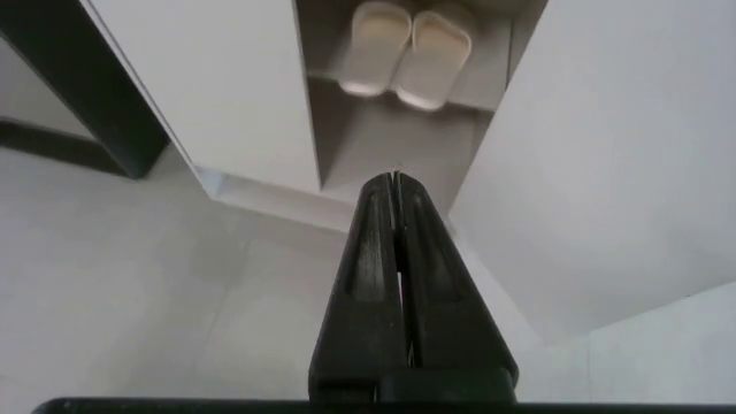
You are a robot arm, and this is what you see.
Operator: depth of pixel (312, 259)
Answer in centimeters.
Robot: 81.5 centimeters
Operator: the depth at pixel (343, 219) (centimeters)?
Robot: 79.9 centimeters
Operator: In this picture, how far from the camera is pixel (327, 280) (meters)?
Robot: 0.795 meters
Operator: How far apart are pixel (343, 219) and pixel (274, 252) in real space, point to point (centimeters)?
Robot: 17.5 centimeters
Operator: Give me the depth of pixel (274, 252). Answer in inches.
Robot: 32.6 inches
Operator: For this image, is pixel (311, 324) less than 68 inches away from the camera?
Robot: yes
